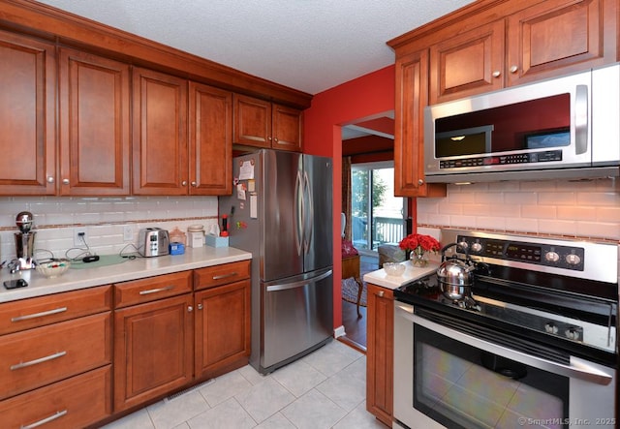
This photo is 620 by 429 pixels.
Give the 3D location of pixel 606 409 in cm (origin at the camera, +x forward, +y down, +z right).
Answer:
(93, 64, 97)

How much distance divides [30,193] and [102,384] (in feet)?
4.01

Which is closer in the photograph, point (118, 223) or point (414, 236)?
point (414, 236)

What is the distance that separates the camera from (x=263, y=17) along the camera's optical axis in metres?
1.68

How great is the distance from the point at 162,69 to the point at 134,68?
18 centimetres

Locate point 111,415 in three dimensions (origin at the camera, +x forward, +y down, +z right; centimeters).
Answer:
(174, 123, -121)

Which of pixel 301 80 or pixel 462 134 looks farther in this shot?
pixel 301 80

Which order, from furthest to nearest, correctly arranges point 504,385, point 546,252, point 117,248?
point 117,248 → point 546,252 → point 504,385

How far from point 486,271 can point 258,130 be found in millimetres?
2191

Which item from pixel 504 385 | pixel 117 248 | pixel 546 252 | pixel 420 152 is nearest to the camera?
pixel 504 385

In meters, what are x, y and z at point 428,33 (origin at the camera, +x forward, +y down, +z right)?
(1.77, -1.13, 0.74)

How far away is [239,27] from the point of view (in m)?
1.78

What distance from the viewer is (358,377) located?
7.38ft

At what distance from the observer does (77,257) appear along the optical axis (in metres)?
2.11

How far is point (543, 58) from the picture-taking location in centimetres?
137

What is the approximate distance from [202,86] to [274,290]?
1776mm

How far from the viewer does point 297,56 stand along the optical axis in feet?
7.07

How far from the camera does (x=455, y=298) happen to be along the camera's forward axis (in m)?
1.38

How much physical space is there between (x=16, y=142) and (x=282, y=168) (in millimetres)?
1618

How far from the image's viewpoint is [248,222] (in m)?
2.39

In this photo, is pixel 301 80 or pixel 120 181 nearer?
pixel 120 181

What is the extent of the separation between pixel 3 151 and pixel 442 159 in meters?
2.52

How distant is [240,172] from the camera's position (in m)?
2.47
